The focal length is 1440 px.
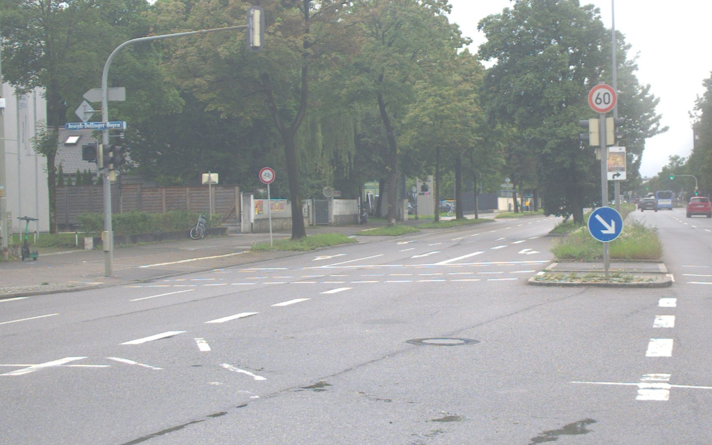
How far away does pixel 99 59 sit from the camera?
2094 inches

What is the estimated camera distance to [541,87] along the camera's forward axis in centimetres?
5988

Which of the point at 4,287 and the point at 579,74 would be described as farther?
the point at 579,74

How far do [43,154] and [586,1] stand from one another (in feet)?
77.7

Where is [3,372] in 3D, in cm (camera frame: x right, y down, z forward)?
(-341, 144, 1388)

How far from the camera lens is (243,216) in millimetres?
69910

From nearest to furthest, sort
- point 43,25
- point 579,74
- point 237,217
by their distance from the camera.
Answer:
point 43,25
point 579,74
point 237,217

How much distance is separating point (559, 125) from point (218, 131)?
1790cm

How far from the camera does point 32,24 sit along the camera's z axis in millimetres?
49569

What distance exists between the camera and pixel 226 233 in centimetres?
6332

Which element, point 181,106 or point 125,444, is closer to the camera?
point 125,444

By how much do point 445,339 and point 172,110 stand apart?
46.4 metres

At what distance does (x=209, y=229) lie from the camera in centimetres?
6000

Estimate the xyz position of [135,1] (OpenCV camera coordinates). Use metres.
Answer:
(-8.82, -8.79, 57.32)

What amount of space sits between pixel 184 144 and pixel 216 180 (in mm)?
6031

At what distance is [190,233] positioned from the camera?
192 ft

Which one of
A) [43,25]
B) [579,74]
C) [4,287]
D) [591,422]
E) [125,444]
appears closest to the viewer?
[125,444]

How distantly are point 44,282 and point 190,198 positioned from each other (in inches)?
1520

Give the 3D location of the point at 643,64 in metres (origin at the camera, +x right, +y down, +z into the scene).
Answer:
(12.78, -6.98, 64.04)

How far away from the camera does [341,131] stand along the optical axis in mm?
76900

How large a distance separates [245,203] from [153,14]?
14.1 m

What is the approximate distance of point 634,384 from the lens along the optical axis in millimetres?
11773

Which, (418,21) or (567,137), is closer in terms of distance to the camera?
(567,137)
